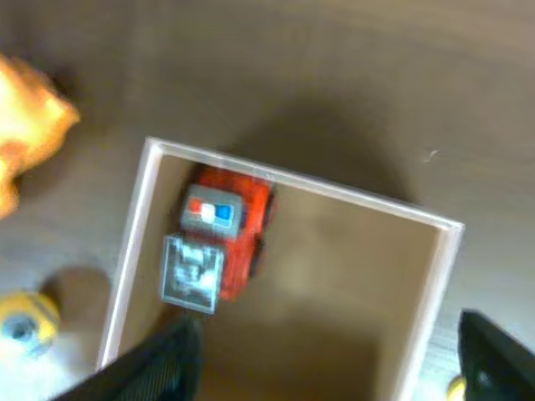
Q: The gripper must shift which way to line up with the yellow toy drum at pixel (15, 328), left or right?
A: left
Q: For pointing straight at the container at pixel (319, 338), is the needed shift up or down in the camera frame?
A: down
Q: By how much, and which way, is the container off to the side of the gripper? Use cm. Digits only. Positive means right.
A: -0.2
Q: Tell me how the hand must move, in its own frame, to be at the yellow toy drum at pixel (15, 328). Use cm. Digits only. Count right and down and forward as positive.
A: (-24.7, 14.4, 14.6)
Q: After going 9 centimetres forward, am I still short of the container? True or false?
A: True
